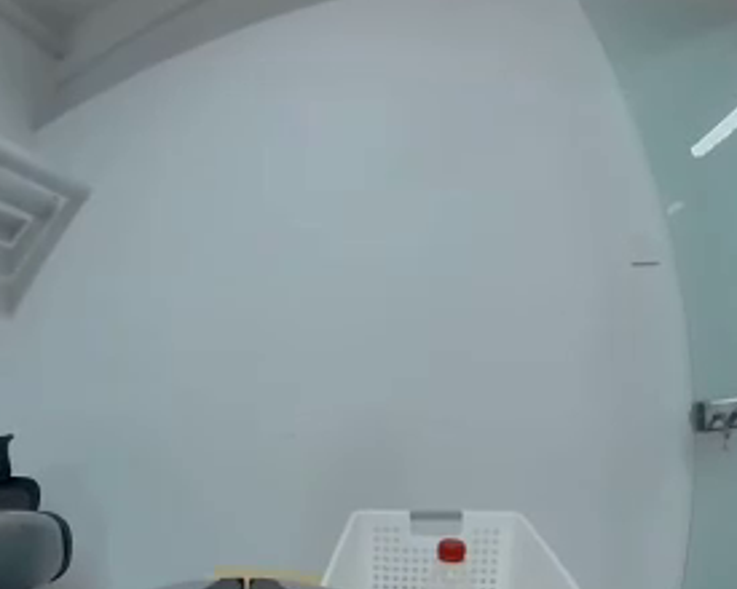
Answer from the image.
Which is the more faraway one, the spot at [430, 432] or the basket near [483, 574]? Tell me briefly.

The spot at [430, 432] is the farther one.

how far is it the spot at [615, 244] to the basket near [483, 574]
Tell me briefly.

Straight line: 0.975 m.

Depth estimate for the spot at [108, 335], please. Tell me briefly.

It's roughly 1.289 m from the lens.

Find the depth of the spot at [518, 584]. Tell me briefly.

That's 0.499 m.

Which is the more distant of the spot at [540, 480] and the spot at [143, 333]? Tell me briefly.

It would be the spot at [143, 333].

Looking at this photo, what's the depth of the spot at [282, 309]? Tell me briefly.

About 1.230 m from the camera.

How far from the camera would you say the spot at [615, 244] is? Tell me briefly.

1.165 m.

